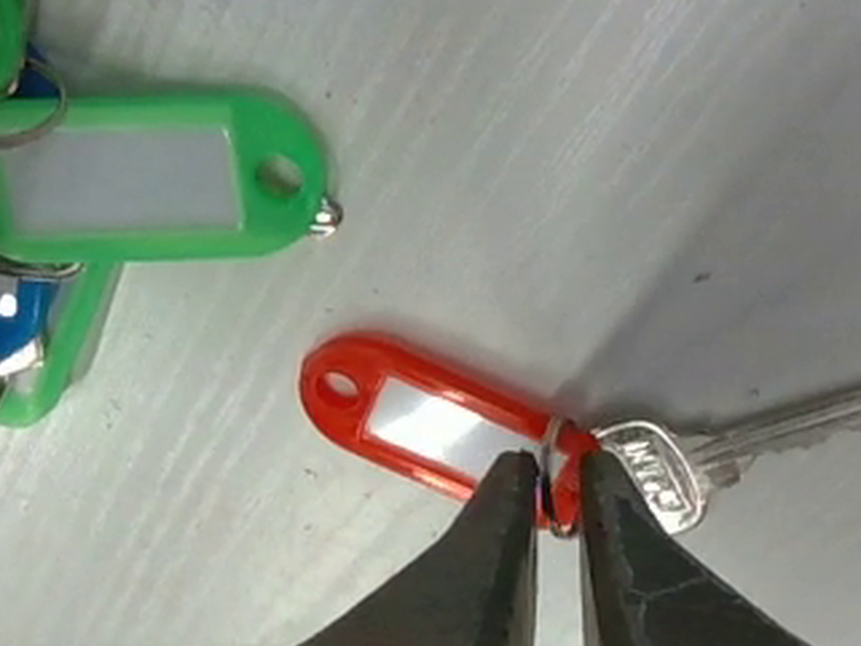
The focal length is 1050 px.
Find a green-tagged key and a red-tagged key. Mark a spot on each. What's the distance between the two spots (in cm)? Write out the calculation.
Green-tagged key: pixel (186, 175), depth ≈ 13.8 cm
Red-tagged key: pixel (400, 408), depth ≈ 16.0 cm
Offset across the image ≈ 4.0 cm
Depth offset = 16.0 − 13.8 = 2.2 cm
Total distance = √(offset across the image² + depth offset²) = √(4.0² + 2.2²) = 4.6 cm
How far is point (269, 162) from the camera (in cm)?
13.8
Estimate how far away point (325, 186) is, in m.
0.14
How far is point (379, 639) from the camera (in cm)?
8.2
